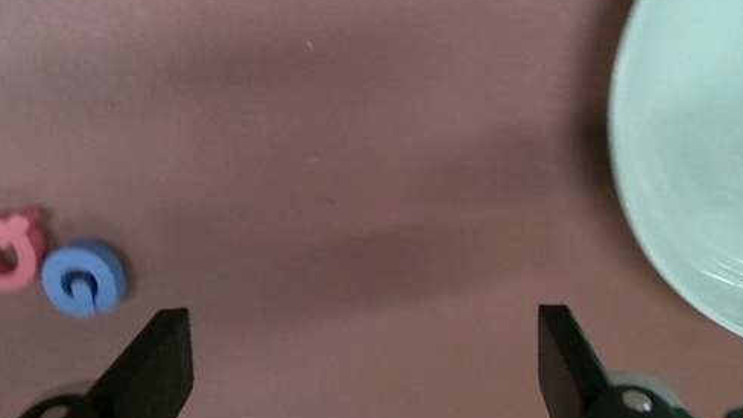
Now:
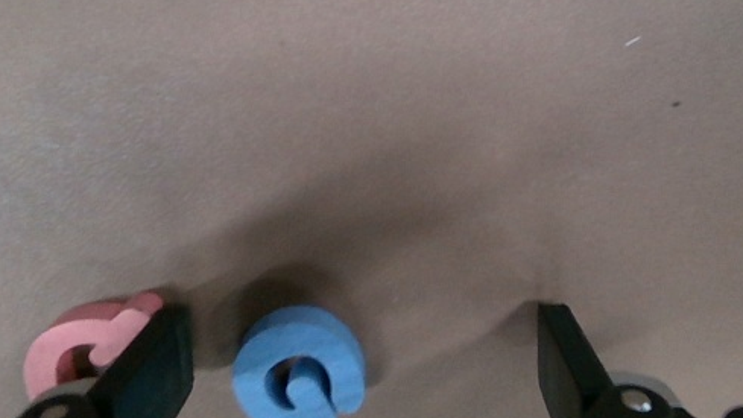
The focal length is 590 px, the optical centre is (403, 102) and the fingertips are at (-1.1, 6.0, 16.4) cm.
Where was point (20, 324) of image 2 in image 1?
out of view
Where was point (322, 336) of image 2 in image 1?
[100, 263]
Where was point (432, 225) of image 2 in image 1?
[183, 218]
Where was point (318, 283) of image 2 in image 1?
[111, 230]
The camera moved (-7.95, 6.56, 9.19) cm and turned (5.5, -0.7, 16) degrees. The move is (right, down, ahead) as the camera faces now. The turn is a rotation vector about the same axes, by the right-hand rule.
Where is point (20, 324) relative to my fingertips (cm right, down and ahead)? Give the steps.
Same point in image 1: out of view, so can't triangulate
Estimated depth ≈ 14.9 cm
Right of the camera ≈ -9.8 cm
Down from the camera ≈ 5.7 cm
Offset = (right, down, depth) - fingertips = (-9.8, 5.7, 14.9) - (-1.1, 6.0, 16.4) = (-8.7, -0.3, -1.5) cm
Is that point where the fingertips would close? no
